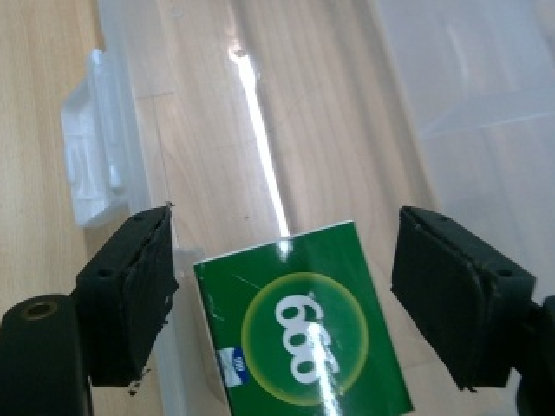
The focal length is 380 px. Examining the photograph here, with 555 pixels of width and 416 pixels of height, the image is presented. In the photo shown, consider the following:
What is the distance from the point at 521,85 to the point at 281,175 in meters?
0.203

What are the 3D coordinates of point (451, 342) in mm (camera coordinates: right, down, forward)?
(35, 27, 79)

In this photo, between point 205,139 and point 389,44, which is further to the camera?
point 389,44

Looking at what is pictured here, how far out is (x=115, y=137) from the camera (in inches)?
5.91

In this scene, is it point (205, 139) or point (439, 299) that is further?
point (205, 139)

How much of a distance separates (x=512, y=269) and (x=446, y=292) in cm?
1.4

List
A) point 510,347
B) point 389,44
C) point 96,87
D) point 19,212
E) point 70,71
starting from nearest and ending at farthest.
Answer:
point 510,347 < point 96,87 < point 19,212 < point 70,71 < point 389,44

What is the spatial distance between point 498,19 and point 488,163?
0.409 ft

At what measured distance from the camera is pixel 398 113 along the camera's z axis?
0.280 metres

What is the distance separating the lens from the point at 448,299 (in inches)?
3.14

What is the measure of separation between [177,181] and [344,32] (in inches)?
6.68

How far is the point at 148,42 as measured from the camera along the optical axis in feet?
0.864

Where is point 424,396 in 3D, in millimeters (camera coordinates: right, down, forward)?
(91, 118, 240)

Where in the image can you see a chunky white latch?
(94,160)

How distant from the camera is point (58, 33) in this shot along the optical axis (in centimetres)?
25.5

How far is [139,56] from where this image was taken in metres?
0.260

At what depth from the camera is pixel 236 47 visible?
0.273 meters

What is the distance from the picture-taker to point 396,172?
270 millimetres
